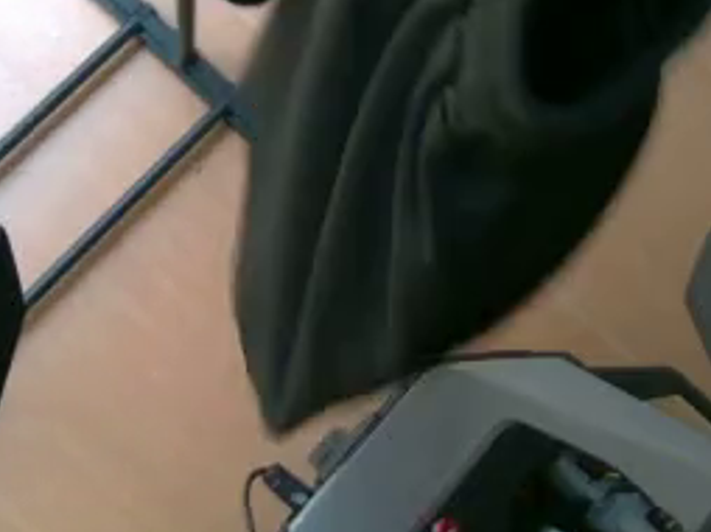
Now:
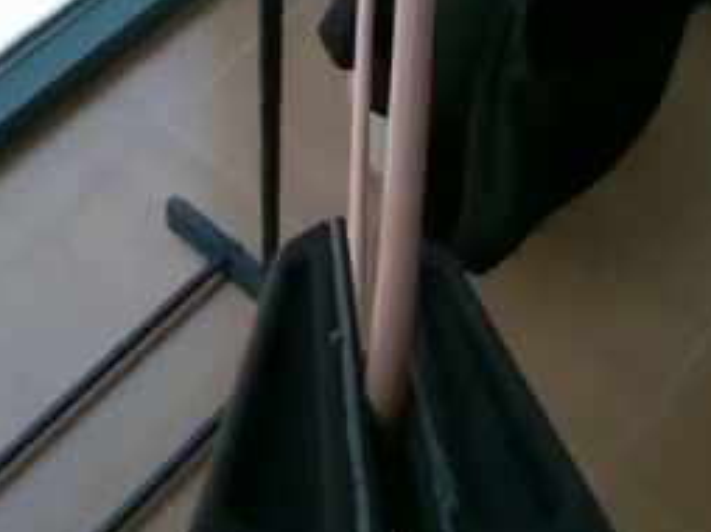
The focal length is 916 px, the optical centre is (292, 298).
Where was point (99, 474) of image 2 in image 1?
[14, 249]
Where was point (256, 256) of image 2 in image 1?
[169, 22]
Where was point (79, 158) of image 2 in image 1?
out of view
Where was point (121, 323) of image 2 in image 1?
[31, 89]
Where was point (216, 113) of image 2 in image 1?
out of view
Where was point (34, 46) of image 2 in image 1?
out of view
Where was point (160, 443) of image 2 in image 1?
[76, 219]
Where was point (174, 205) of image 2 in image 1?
out of view
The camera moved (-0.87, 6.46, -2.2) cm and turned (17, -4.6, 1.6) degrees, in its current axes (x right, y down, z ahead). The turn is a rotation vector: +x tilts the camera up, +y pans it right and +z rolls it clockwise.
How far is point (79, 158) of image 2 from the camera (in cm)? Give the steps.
In image 1: out of view, so can't triangulate
Depth ≈ 139.1 cm
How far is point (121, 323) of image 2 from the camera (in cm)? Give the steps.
In image 1: (31, 89)
Lens distortion: small
Without the rotation = (31, 89) rotated by (-17, 4.6, -1.6) degrees = (112, 372)
Parallax in y = 372 - 323 = 49 px
Pixels from centre = 372 - 298 = 74 px
Depth = (focal length × move down - pixels from centre × move ahead) / parallax = (916 × 6.46 - 74 × (-2.2)) / 49 = (5917.36 - (-162.8)) / 49 = 6080.16 / 49 = 124.1 cm
